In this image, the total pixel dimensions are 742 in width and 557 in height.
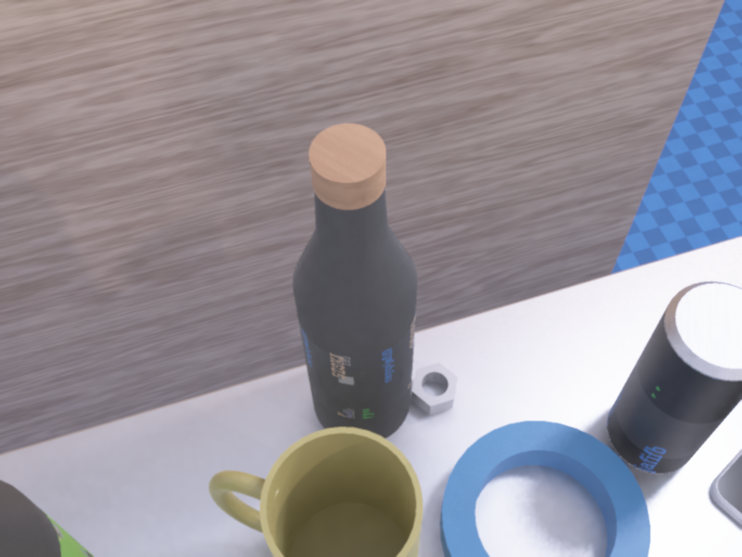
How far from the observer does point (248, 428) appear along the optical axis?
1.700 feet

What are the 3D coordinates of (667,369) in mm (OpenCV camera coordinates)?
(142, 44, 410)

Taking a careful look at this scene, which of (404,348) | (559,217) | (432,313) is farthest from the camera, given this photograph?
(432,313)

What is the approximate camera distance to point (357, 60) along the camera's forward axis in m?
0.654

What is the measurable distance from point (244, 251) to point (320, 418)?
0.331 metres

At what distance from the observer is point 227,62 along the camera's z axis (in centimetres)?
61.5

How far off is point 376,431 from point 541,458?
0.316 feet

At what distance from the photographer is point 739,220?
1.476 metres

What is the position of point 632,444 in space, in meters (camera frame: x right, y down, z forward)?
(0.147, 0.093, 0.480)

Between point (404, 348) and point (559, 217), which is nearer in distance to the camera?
point (404, 348)

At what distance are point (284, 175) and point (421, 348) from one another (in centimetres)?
25.7

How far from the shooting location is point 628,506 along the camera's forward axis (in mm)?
465

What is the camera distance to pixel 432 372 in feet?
1.712

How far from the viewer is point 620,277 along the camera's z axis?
0.571m

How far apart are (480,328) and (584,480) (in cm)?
11.6

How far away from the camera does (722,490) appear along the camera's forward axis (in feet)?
1.591
